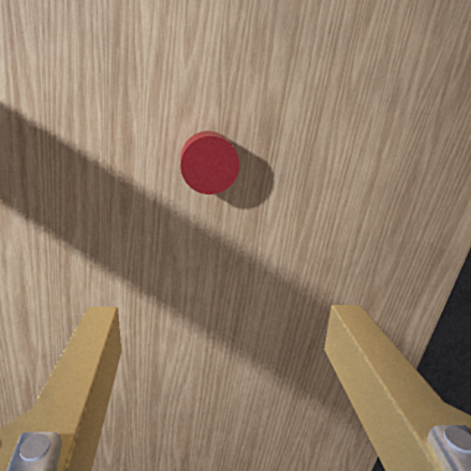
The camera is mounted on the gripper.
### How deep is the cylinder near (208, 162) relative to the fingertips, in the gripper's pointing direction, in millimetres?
around 206mm

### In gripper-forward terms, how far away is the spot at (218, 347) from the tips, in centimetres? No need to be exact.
around 24cm

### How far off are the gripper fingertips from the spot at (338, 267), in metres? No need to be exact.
around 0.29m

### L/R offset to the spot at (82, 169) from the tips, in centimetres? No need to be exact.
left 10cm

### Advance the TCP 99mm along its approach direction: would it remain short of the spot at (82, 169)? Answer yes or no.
yes

